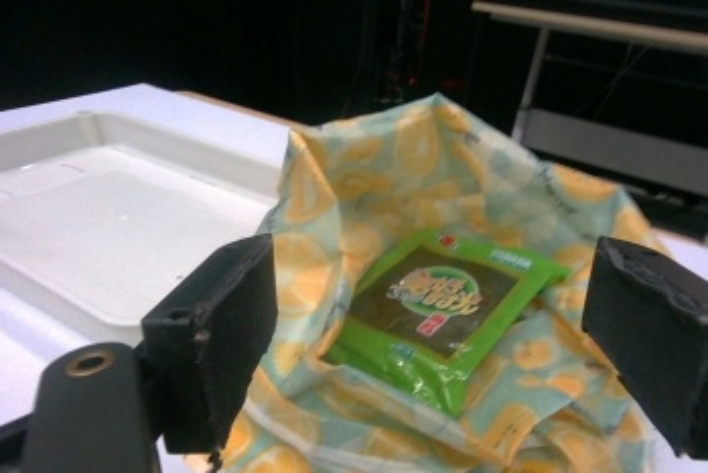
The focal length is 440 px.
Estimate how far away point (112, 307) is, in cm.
28.3
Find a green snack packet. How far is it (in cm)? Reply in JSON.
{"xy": [445, 291], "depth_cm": 28.7}
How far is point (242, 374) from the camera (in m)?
0.076
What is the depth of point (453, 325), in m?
0.259
